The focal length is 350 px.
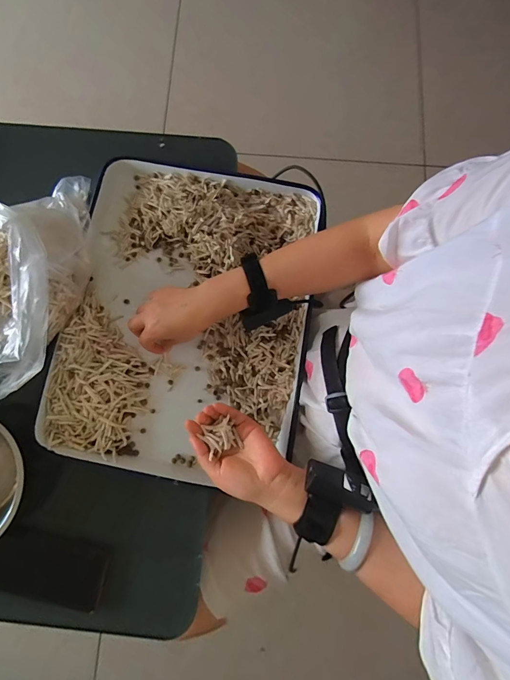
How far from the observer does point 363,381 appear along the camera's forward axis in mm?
379

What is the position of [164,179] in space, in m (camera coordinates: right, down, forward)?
(-0.147, -0.261, 0.515)

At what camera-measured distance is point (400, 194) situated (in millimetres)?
1082

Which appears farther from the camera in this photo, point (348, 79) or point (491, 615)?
point (348, 79)

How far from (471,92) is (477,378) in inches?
36.89

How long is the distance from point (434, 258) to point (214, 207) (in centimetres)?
32.8

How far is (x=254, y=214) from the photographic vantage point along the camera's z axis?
1.740 feet

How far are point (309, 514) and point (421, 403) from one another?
18.9 cm

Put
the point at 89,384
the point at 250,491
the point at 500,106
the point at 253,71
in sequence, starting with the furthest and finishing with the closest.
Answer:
the point at 253,71 → the point at 500,106 → the point at 89,384 → the point at 250,491

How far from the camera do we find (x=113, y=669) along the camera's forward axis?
882mm

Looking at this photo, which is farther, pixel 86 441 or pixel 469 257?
pixel 86 441

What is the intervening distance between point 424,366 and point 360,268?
0.160 metres

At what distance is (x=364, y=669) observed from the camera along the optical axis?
2.865 ft

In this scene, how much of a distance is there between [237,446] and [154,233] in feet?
1.089

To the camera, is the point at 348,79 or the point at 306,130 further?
the point at 306,130

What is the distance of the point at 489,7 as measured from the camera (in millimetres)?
641

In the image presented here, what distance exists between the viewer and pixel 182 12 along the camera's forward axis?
0.915m

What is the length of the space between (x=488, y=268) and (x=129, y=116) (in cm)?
104.5

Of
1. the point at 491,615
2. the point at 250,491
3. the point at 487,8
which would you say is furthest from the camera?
the point at 487,8

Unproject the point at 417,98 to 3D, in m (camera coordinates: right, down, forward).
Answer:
(0.395, -0.600, 0.819)

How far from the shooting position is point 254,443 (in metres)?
0.441

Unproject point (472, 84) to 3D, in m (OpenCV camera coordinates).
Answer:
(0.515, -0.619, 0.806)

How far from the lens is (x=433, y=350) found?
0.277 meters
